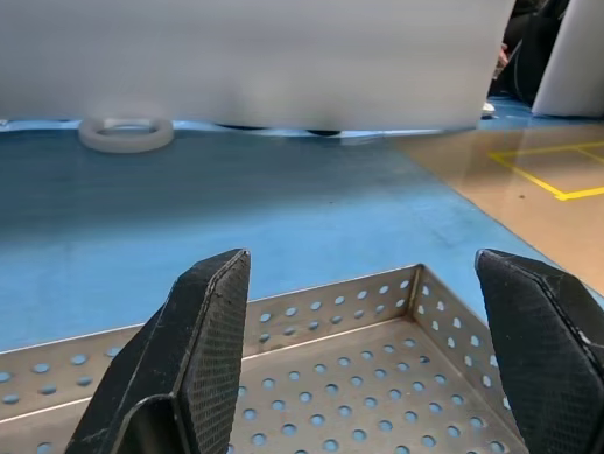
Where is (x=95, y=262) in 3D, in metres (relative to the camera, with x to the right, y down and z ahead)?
(-0.146, 0.025, 0.323)

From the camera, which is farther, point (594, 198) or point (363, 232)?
point (594, 198)

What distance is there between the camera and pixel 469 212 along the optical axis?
0.42 meters

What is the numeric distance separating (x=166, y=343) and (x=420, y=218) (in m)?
0.37

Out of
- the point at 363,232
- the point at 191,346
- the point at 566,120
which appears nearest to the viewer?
the point at 191,346

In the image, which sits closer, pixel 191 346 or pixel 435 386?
pixel 191 346

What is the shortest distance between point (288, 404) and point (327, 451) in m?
0.03

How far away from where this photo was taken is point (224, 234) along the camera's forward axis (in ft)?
1.21

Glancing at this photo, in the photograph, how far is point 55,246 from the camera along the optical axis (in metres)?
0.34

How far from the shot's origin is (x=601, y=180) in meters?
0.52

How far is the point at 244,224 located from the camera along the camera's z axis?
0.38 m

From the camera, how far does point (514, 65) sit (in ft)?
2.47

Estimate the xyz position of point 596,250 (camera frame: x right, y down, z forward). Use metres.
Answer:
(0.252, 0.020, 0.380)

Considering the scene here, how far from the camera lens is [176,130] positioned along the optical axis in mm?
541

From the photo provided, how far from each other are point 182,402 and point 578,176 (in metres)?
0.58

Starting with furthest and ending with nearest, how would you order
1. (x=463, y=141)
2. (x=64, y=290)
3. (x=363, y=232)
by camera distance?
(x=463, y=141), (x=363, y=232), (x=64, y=290)

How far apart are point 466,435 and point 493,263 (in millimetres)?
163

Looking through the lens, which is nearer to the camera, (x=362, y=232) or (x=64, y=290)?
(x=64, y=290)

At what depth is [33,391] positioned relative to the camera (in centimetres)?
21.5

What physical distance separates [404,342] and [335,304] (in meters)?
0.05

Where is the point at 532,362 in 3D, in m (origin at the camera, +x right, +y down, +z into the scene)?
(0.039, 0.023, 0.077)

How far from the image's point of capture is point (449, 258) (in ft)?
1.17

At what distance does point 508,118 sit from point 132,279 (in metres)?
0.64
